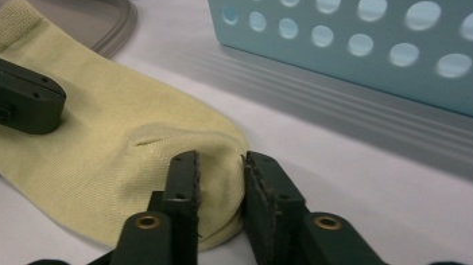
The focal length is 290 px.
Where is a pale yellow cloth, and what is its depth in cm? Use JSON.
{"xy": [86, 170], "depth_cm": 11.4}
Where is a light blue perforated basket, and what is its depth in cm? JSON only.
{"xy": [394, 43], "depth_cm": 10.4}
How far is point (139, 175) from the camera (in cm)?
9.5
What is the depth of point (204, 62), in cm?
15.9
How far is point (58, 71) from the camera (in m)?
0.157
